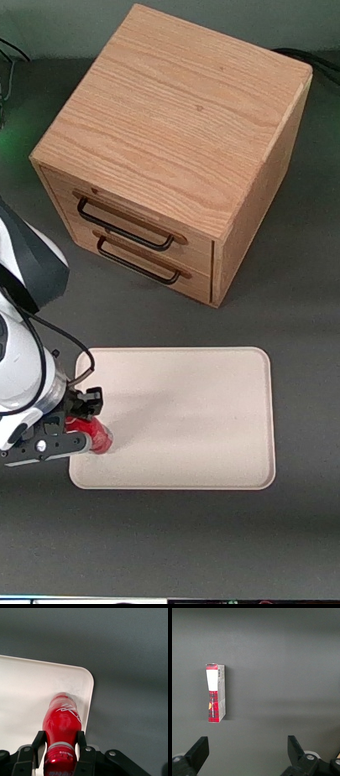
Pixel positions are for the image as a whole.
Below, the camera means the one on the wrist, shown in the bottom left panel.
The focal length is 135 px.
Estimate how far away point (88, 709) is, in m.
0.304
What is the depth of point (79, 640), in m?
0.304
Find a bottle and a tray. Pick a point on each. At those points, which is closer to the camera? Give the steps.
Bottle: pixel (61, 725), depth ≈ 13.9 cm
Tray: pixel (0, 699), depth ≈ 31.6 cm
Depths: 13.9 < 31.6
Closer to the camera: bottle
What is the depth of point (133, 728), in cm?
30.2
